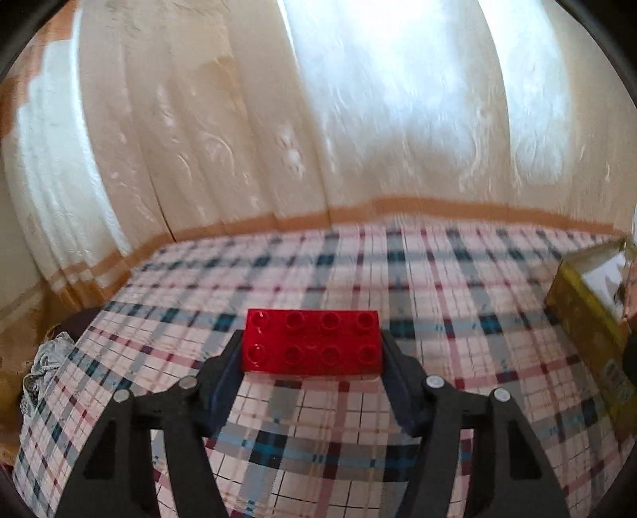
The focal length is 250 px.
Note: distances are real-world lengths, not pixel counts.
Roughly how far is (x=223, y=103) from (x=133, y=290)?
31.8 centimetres

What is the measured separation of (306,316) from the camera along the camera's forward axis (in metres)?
0.108

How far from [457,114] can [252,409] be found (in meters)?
0.379

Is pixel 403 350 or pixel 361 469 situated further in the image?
pixel 403 350

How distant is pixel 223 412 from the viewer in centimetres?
7.4

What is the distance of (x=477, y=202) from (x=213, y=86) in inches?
16.08

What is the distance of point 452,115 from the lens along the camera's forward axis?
22.2 cm

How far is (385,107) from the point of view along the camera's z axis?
259mm

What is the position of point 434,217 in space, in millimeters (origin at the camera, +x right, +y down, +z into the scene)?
(181, -82, 321)

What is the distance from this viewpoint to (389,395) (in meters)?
0.088

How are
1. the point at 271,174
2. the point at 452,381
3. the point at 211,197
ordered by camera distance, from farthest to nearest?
1. the point at 211,197
2. the point at 271,174
3. the point at 452,381

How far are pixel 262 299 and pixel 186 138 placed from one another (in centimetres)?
27.9

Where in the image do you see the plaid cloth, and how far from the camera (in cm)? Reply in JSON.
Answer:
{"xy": [438, 287], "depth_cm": 21.9}

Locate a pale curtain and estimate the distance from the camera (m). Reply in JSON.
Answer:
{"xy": [319, 120], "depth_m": 0.255}

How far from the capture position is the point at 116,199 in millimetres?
346

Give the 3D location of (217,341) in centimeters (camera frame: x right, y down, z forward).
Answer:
(-8.9, 6.4, 21.1)

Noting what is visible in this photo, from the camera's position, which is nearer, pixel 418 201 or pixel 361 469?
pixel 361 469

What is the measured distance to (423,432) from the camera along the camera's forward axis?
63 millimetres

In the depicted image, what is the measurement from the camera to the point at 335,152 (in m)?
0.284
